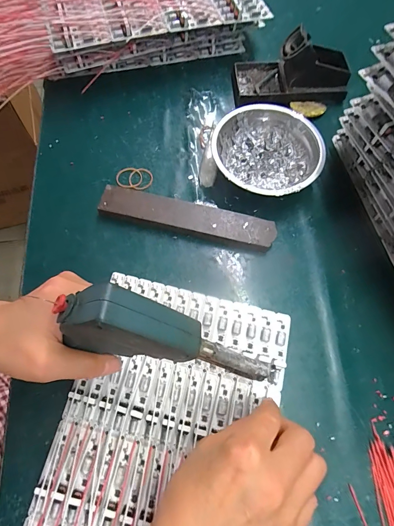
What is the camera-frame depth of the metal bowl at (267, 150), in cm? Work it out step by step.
Edges: (210, 149), (326, 149)
Physical size across the view: about 13.8 cm
Size in pixels = 326 - 210 = 116 px
Focal length: about 310 px
Depth = focal length * physical size / size in pixels = 310 * 13.8 / 116 = 36.9 cm
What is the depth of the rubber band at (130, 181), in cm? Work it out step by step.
Edges: (115, 178), (142, 178)
Physical size across the view: about 3.4 cm
Size in pixels = 142 - 115 = 27 px
Depth = focal length * physical size / size in pixels = 310 * 3.4 / 27 = 39.0 cm
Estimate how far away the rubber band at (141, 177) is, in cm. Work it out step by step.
Edges: (128, 179), (153, 179)
Physical size across the view: about 3.1 cm
Size in pixels = 153 - 128 = 25 px
Depth = focal length * physical size / size in pixels = 310 * 3.1 / 25 = 38.4 cm
